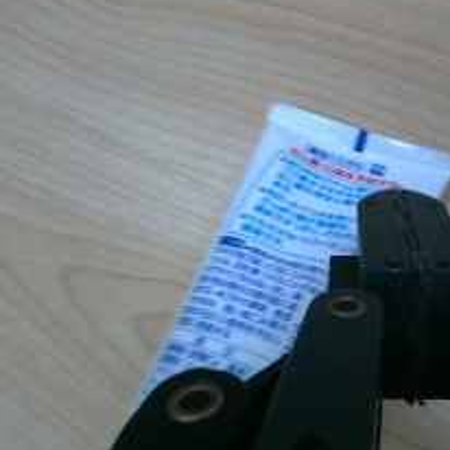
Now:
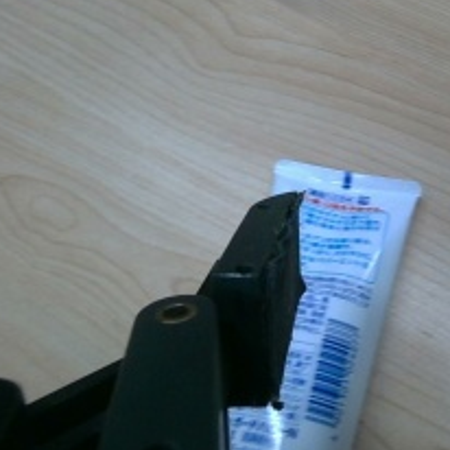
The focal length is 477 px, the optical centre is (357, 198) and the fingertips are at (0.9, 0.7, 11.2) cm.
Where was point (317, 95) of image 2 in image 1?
[254, 27]
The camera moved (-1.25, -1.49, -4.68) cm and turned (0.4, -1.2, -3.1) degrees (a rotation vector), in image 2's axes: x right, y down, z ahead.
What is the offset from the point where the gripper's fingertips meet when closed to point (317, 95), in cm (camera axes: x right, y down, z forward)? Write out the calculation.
In image 1: (254, 27)
Lens distortion: small
Corrected for the turn = (254, 27) rotated by (-0.4, 1.2, 3.1) degrees = (274, 26)
Parallax in y = 26 − 95 = -69 px
Pixels from centre = 26 − 198 = -172 px
Depth = (focal length × move down − pixels from centre × move ahead) / parallax = (477 × (-1.49) − (-172) × (-4.68)) / (-69) = (-710.73 − 804.96) / (-69) = -1515.69 / (-69) = 22.0 cm
Right of the camera = (x − centre x) × depth / focal length = (317 − 357) × 22.0 / 477 = -1.8 cm
Down from the camera = (y − centre y) × depth / focal length = (95 − 198) × 22.0 / 477 = -4.8 cm
Offset = (right, down, depth) − fingertips = (-1.8, -4.8, 22.0) − (0.9, 0.7, 11.2) = (-2.7, -5.5, 10.8) cm
Is that point where the fingertips would close? no
